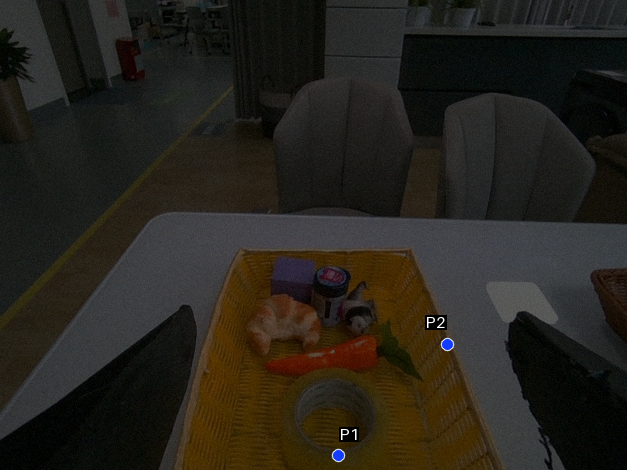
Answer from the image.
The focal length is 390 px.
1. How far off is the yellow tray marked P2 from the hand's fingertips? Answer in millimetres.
~393mm
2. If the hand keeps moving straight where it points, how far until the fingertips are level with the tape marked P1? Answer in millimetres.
~130mm
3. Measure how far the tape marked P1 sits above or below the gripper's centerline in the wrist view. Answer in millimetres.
274mm down
